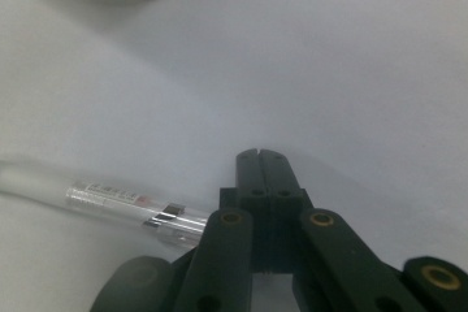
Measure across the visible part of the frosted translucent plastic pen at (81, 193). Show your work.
Physical size ≈ 1.2 cm
Opposite edges: (77, 211), (85, 182)
Size in pixels = √((85 − 77)² + (211 − 182)²) = 30 px
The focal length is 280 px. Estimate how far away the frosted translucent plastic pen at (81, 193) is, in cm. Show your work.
Depth = focal length × physical size / size in pixels = 280 × 1.2 / 30 = 11.2 cm
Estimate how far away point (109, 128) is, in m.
0.125
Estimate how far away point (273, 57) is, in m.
0.132
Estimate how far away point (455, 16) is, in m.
0.135
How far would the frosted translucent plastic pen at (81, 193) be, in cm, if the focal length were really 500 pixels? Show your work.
Depth = focal length × physical size / size in pixels = 500 × 1.2 / 30 = 20.0 cm
